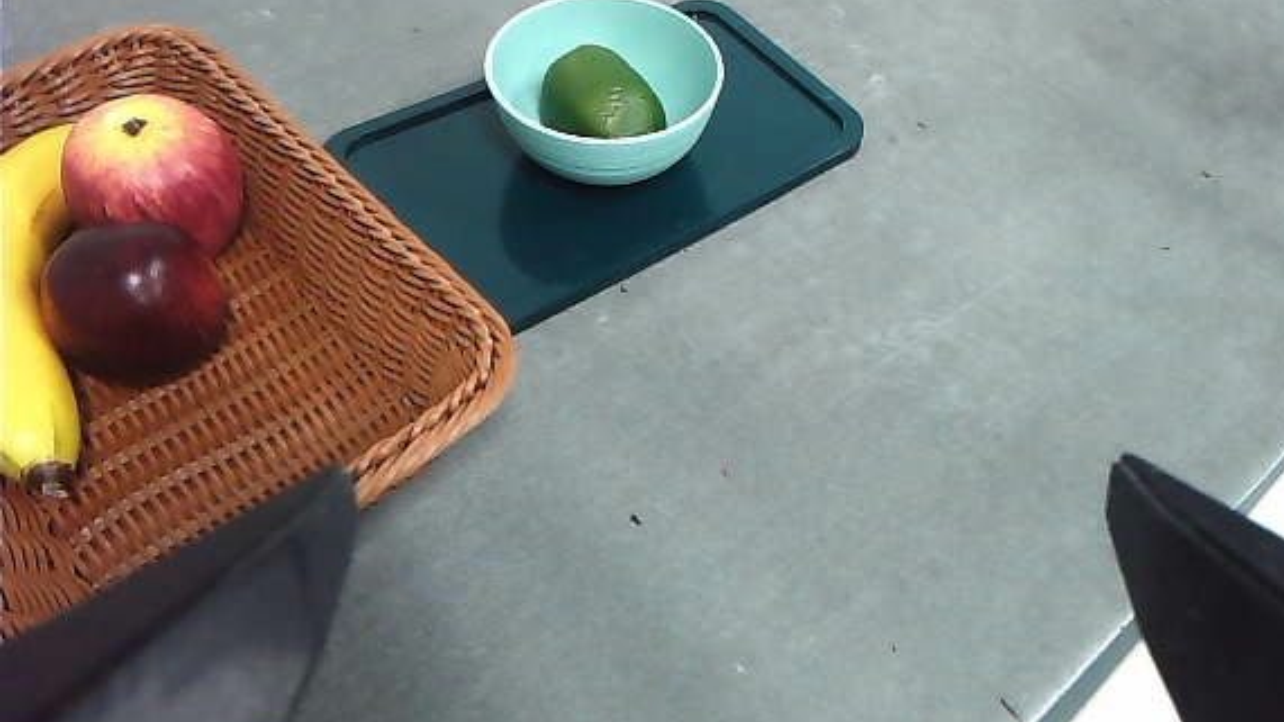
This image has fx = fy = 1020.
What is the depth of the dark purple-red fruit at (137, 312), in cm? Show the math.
True span ≈ 6.6 cm
Edges: (125, 224), (148, 385)
Span in the image = √((148 − 125)² + (385 − 224)²) = 163 px
Distance from the camera = focal length × true span ÷ span in the image = 1020 × 6.6 ÷ 163 = 41.3 cm
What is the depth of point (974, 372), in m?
0.484
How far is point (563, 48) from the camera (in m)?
0.562
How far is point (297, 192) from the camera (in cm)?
45.8
